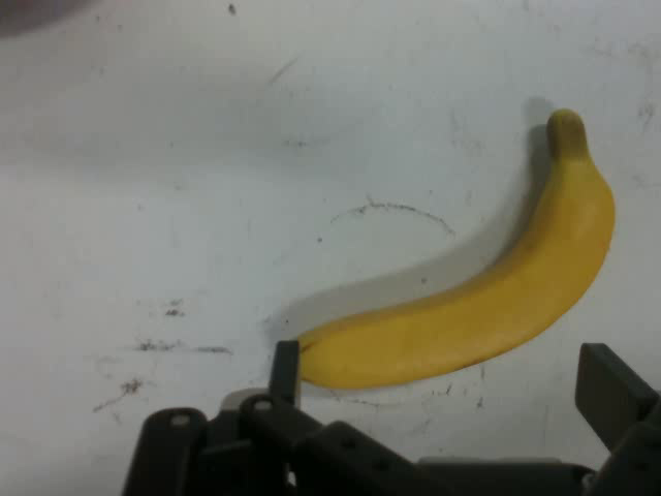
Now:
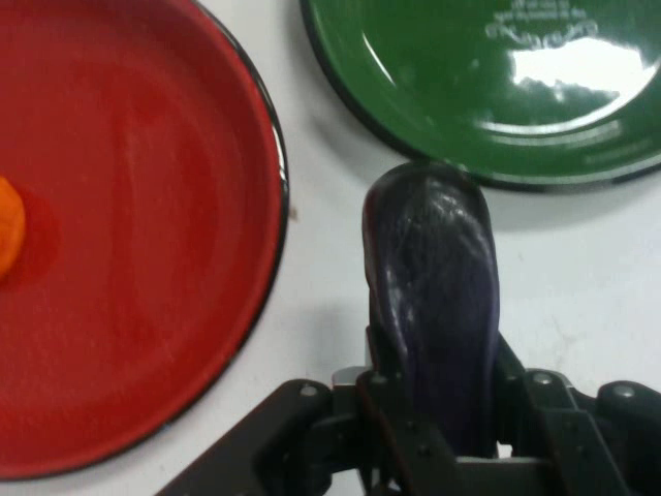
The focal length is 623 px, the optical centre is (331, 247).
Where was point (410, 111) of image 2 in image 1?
out of view
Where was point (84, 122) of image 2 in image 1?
out of view
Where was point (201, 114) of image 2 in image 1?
out of view
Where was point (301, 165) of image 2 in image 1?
out of view
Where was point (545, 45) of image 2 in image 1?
out of view
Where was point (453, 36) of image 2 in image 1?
out of view
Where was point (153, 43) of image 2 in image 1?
out of view
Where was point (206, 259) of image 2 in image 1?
out of view
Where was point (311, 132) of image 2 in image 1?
out of view
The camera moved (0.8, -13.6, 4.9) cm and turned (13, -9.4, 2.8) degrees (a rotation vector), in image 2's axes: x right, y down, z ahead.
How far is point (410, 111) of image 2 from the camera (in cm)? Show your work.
Same point in image 1: out of view, so can't triangulate
Depth by eye ≈ 29.8 cm
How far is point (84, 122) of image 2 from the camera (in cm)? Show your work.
Same point in image 1: out of view, so can't triangulate
Depth by eye ≈ 31.8 cm
